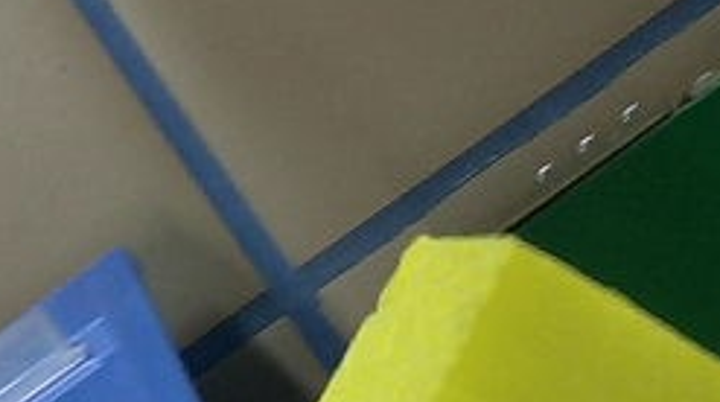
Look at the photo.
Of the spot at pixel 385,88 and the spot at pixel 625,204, the spot at pixel 625,204 is higher.
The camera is 41 centimeters above the work surface.
